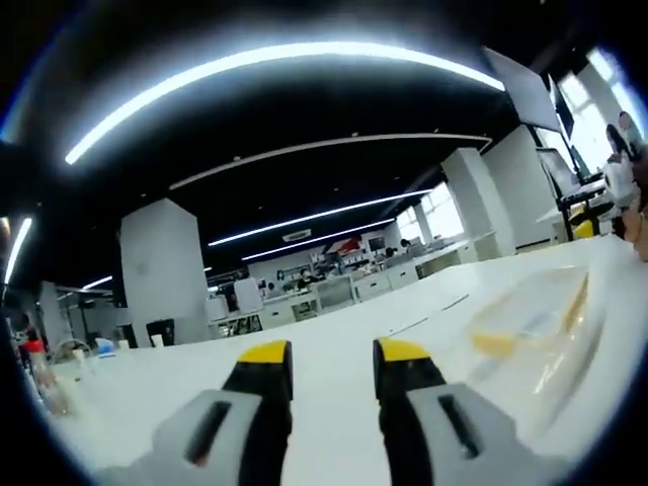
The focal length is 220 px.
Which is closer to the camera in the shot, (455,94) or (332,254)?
(455,94)

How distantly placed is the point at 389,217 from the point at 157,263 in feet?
16.952

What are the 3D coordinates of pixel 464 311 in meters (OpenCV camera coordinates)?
(0.328, 0.168, 0.423)

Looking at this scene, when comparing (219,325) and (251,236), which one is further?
(251,236)

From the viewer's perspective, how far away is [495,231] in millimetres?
3204

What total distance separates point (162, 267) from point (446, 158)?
5771mm

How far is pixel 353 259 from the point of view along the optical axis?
5.118m

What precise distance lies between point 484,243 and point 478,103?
8.673 feet

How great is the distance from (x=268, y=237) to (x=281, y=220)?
0.574 metres

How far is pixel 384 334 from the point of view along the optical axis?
1.626ft

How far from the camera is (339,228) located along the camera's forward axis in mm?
5165

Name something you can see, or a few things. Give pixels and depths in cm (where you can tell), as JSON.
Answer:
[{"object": "person", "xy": [623, 167]}, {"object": "clear plastic storage box", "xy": [537, 329]}, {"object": "white table", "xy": [334, 344], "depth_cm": 52.9}]

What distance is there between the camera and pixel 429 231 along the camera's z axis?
17.349 feet

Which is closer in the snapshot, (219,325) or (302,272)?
(219,325)

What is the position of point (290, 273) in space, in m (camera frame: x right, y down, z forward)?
(-0.942, 0.766, 5.035)

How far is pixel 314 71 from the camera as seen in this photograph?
1.557 meters

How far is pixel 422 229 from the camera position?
5.247 m

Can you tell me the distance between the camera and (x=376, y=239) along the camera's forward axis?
5.088 m
